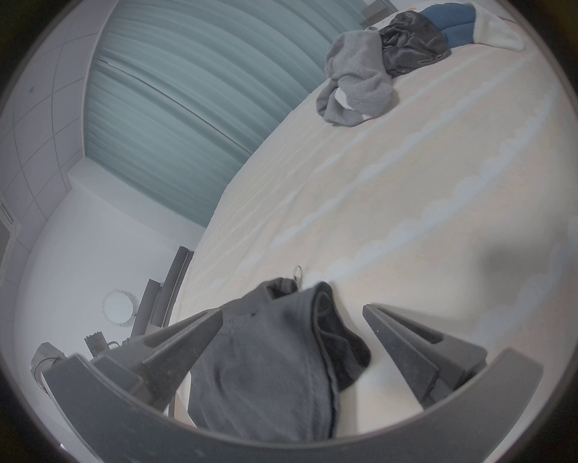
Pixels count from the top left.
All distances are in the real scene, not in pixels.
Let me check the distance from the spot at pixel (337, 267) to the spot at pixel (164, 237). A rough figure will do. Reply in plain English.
Measured point to point, the spot at pixel (337, 267) and the spot at pixel (164, 237) are 268 centimeters apart.
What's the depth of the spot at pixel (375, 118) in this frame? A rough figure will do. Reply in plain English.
The distance between the lens and the spot at pixel (375, 118) is 18 centimeters.
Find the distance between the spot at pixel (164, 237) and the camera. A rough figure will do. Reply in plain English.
The depth at the spot at pixel (164, 237) is 198 centimeters.
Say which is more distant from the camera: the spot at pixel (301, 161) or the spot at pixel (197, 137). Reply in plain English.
Of the spot at pixel (301, 161) and the spot at pixel (197, 137), the one with the larger depth is the spot at pixel (197, 137).
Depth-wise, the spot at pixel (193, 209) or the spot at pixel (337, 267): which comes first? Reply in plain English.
Comparing how far the spot at pixel (193, 209) and the spot at pixel (337, 267) are from the camera, the nearer is the spot at pixel (337, 267).
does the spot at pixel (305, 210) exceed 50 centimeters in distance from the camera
no
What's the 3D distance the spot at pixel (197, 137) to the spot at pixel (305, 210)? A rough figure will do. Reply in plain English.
The straight-line distance between the spot at pixel (197, 137) and the spot at pixel (305, 210) is 172 centimeters.
